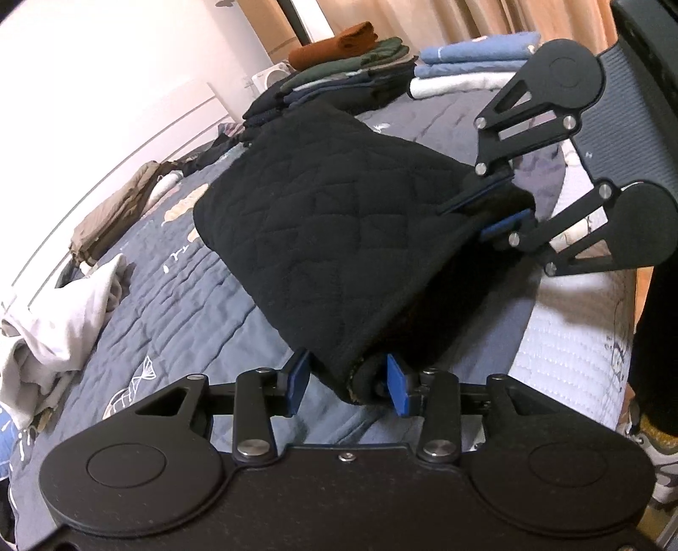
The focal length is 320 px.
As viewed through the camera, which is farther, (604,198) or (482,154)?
(482,154)

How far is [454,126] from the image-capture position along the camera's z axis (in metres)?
0.413

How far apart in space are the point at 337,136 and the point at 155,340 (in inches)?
13.05

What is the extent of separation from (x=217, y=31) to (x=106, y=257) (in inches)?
64.68

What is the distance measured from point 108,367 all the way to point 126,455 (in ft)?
1.462

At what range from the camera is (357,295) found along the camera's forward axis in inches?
6.67

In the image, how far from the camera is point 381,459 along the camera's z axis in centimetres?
5.8

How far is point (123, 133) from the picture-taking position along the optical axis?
1294 millimetres

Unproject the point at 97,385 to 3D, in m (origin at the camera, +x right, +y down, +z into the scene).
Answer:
(-0.368, 0.156, 0.337)

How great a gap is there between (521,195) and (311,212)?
5.52 inches

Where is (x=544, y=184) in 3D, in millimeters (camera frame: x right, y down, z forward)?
(210, -102, 282)

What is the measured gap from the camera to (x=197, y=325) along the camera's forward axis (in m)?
0.335

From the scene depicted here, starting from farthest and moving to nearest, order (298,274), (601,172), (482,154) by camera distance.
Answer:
1. (298,274)
2. (482,154)
3. (601,172)

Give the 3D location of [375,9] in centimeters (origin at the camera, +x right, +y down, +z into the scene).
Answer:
(13.7, -137.5, 117.5)

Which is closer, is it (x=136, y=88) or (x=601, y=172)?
(x=601, y=172)

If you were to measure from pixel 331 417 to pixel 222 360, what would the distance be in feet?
0.430

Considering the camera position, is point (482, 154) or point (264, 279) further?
point (264, 279)

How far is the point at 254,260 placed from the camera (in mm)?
219

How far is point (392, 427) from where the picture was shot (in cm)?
18.2

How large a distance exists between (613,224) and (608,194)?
0.014m

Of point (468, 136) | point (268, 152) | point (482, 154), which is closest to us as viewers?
point (482, 154)

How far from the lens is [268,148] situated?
0.990 ft

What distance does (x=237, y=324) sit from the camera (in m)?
0.302
